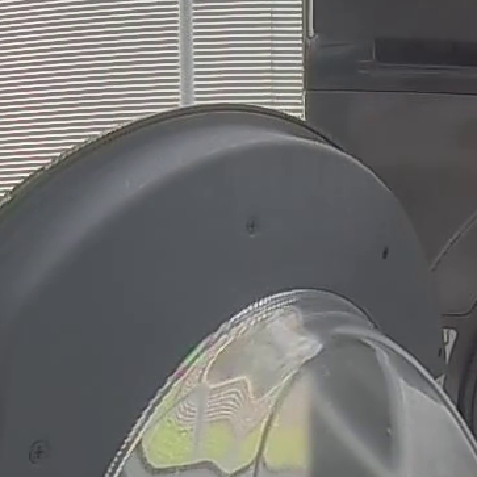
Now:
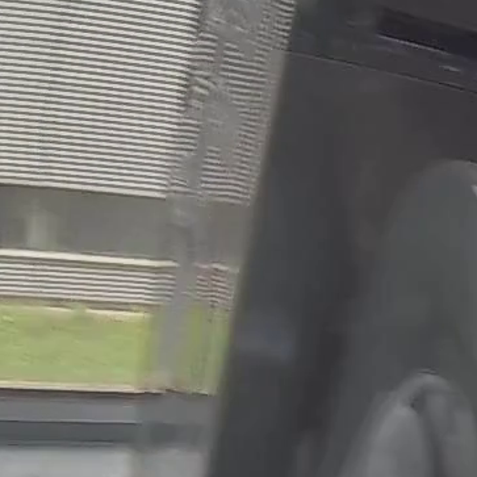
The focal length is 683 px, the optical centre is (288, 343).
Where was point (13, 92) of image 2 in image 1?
hidden
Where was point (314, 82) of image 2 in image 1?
[336, 111]
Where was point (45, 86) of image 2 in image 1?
hidden
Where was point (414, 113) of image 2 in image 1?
[432, 122]
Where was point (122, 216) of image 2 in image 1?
hidden
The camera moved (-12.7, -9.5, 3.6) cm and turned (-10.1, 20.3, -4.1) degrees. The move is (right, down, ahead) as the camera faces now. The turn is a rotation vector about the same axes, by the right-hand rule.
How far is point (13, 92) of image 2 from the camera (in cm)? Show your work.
Match in image 1: hidden, so can't triangulate
Depth ≈ 91.6 cm
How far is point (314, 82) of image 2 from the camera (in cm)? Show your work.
Match in image 1: (336, 111)
Lens distortion: too large to triangulate
Depth ≈ 38.8 cm
